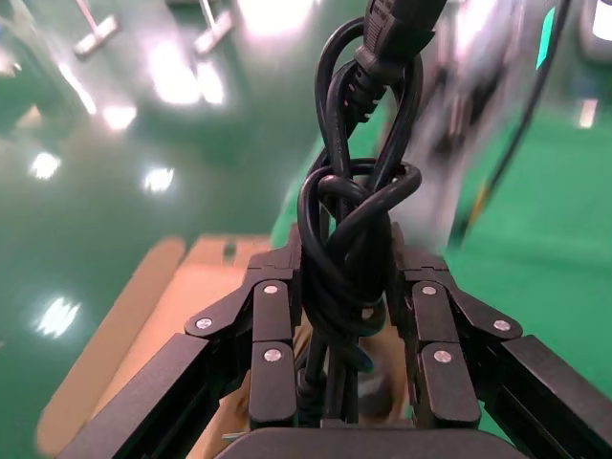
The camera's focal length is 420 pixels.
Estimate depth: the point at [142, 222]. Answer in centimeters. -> The photo places the point at [142, 222] at a depth of 70.2 centimeters.
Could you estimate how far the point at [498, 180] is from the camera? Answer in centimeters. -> Along the camera's viewing axis, the point at [498, 180] is 64.1 centimeters out.
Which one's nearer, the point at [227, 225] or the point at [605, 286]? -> Of the point at [227, 225] and the point at [605, 286], the one in front from the camera's view is the point at [605, 286].
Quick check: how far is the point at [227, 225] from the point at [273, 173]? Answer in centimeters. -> Straight-line distance, the point at [227, 225] to the point at [273, 173]: 13.2 centimeters.
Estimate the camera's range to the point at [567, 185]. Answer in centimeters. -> Measured from the camera, the point at [567, 185] is 61.3 centimeters away.
